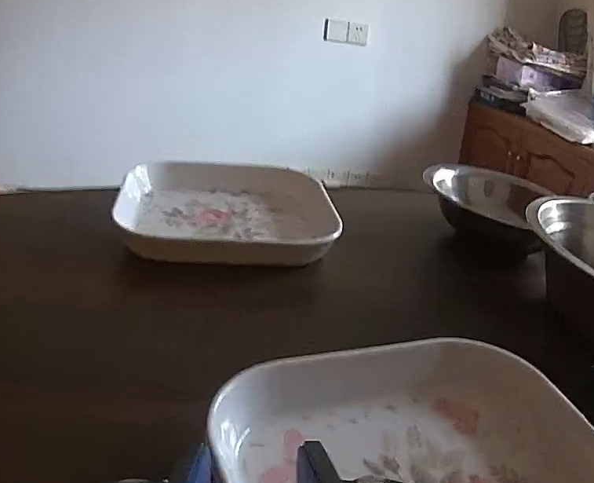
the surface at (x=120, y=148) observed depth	80.2 in.
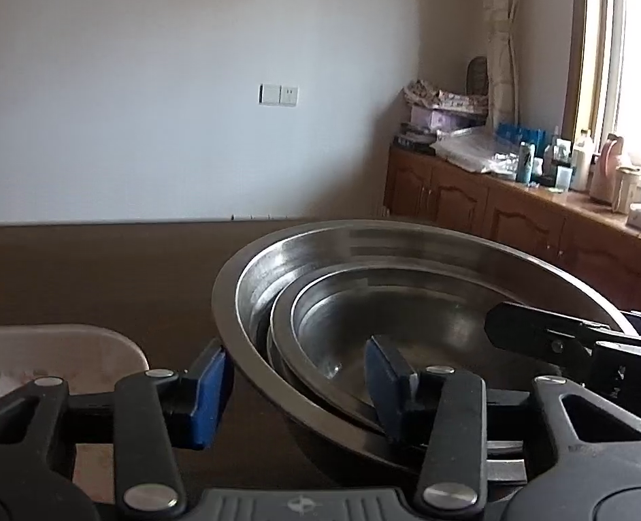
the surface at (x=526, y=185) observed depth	64.5 in.
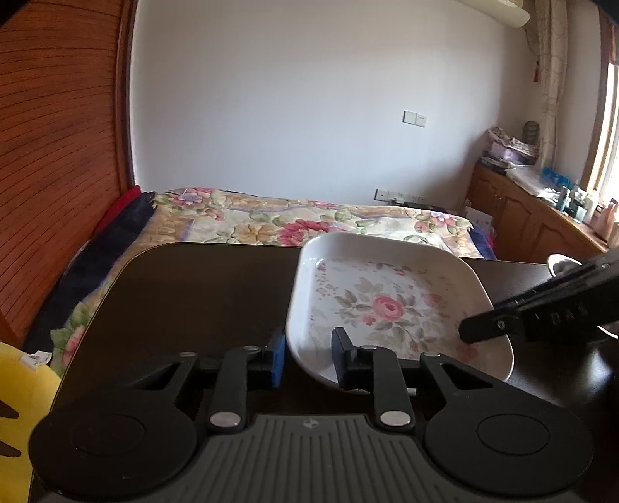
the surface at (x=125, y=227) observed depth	28.9 in.
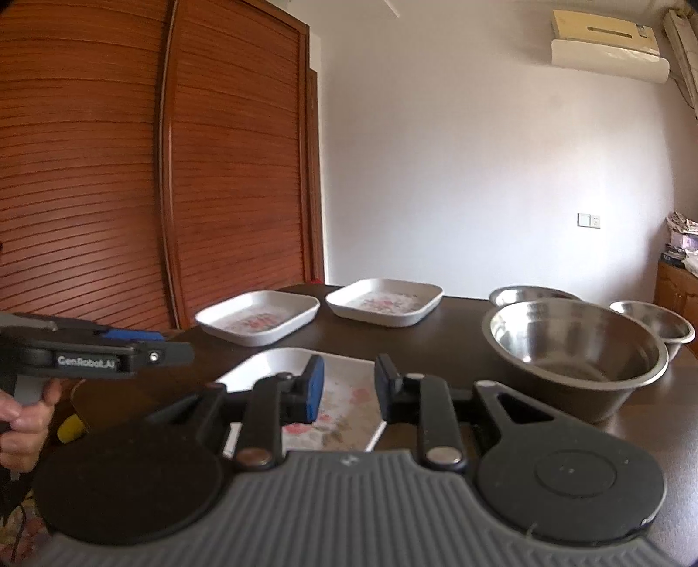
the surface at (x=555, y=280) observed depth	70.6 in.
